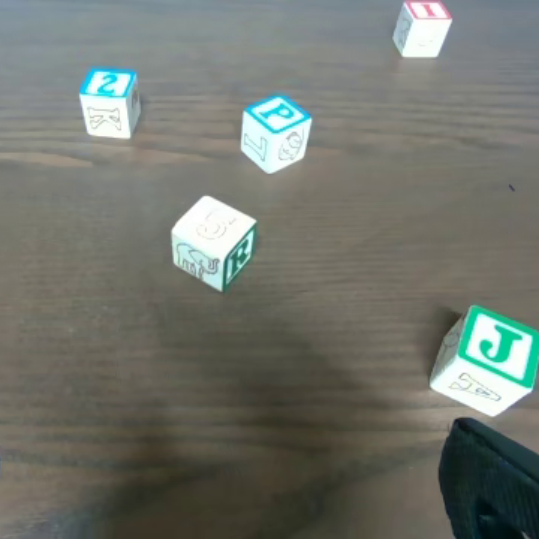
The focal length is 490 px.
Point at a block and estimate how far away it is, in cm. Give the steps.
Pixel: (488, 357)
Edge pixels: (470, 405), (507, 319)
Size in the image = √((507 - 470)² + (405 - 319)²) = 94 px
Real size ≈ 4.0 cm
Distance from the camera = focal length × real size / size in the image = 490 × 4.0 / 94 = 20.9 cm
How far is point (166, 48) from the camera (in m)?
0.378
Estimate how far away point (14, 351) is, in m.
0.223
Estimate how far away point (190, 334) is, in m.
0.230
